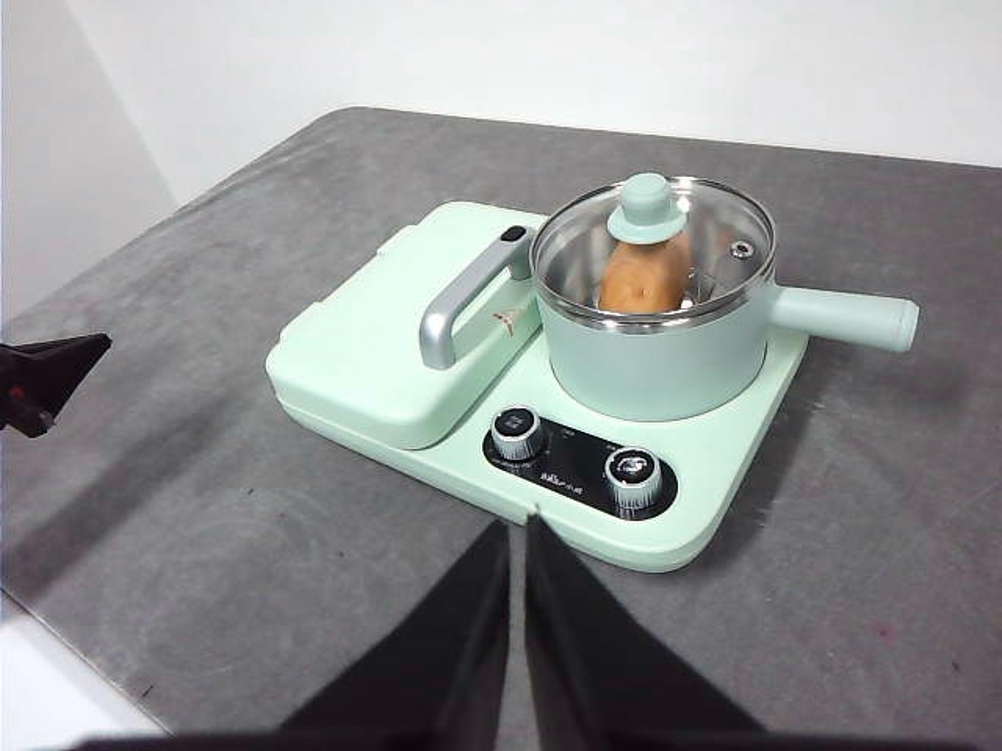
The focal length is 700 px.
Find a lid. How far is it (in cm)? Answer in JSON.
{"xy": [725, 227], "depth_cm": 46.7}
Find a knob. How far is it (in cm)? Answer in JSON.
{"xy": [517, 429], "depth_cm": 45.7}
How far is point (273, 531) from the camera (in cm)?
53.0
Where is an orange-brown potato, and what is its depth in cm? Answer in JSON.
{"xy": [645, 277], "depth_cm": 44.9}
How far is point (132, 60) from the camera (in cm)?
139.3
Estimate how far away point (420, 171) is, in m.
0.92
